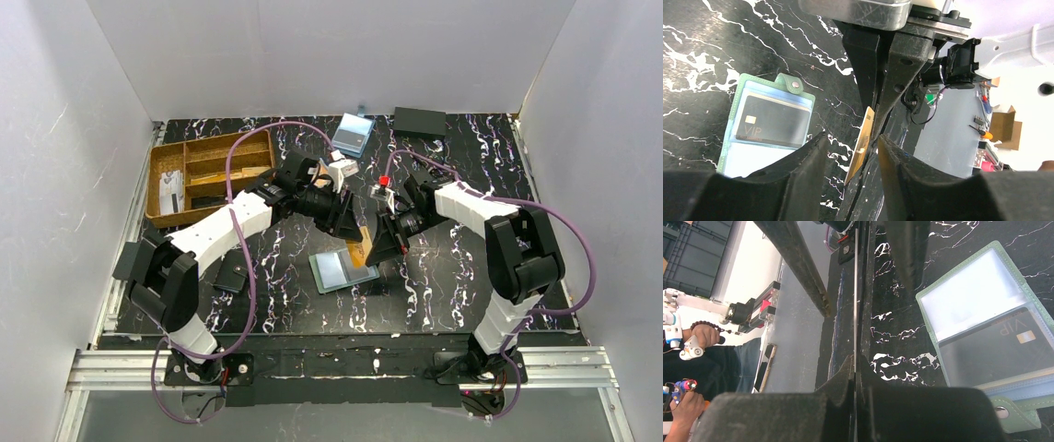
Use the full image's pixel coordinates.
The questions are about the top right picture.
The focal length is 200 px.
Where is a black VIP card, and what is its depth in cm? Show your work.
Pixel: (771, 122)
Endpoints: (741, 116), (806, 129)
Apparent size = sqrt((806 - 741)^2 + (129 - 116)^2) = 66 px
Real size ≈ 8.4 cm
Distance = focal length * real size / apparent size = 200 * 8.4 / 66 = 25.5 cm
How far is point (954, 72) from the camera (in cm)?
38.7
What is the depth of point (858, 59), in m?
0.133
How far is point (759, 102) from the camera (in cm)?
24.5
